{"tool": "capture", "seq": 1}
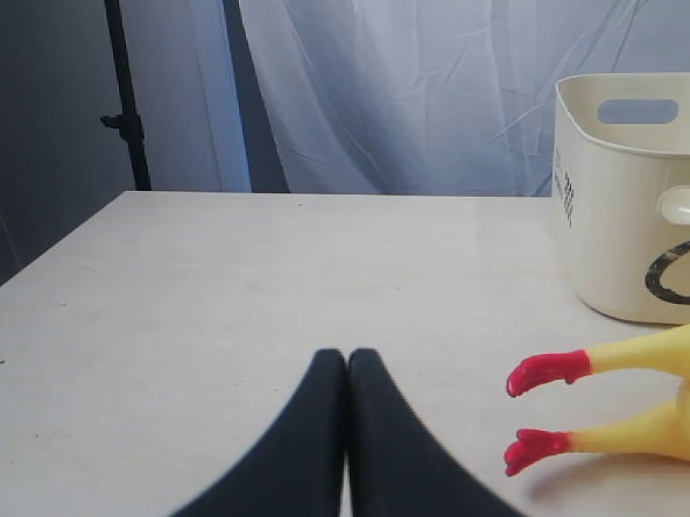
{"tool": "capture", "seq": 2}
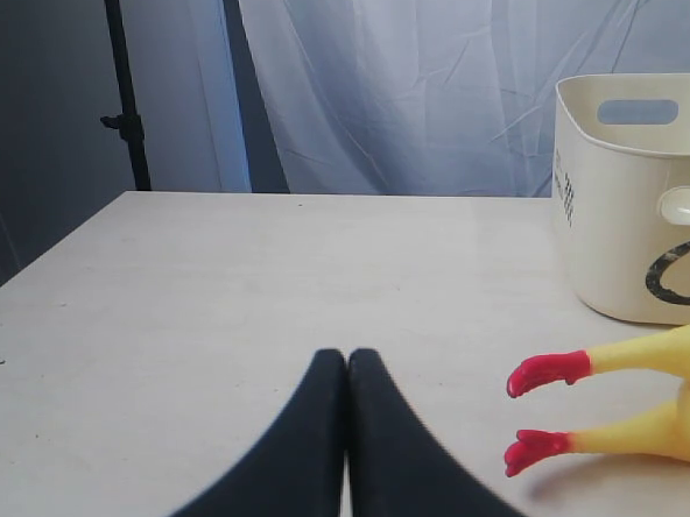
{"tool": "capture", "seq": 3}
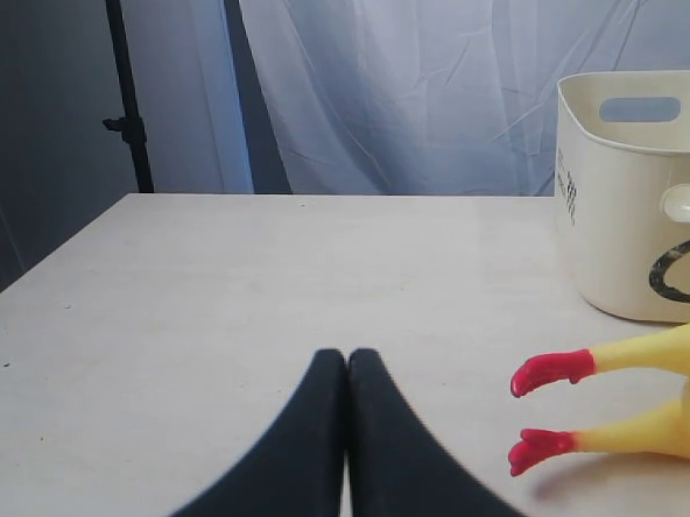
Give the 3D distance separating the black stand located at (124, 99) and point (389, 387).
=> about 80.8cm
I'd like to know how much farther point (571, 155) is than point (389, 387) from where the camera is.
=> about 37.6cm
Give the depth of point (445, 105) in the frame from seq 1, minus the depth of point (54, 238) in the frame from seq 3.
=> -56.5cm
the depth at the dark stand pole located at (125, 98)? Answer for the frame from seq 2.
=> about 79.8cm
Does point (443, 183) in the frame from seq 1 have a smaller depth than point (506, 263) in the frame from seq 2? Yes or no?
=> no
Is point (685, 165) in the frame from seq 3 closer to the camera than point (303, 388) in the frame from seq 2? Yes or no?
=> no
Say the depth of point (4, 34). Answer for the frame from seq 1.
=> about 113.6cm
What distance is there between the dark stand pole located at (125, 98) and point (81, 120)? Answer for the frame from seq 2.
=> about 44.9cm
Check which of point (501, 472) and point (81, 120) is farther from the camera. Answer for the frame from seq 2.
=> point (81, 120)
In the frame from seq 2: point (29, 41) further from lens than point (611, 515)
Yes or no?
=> yes
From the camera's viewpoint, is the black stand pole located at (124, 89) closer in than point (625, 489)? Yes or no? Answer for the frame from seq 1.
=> no
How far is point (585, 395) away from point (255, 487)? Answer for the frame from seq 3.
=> about 37.1cm
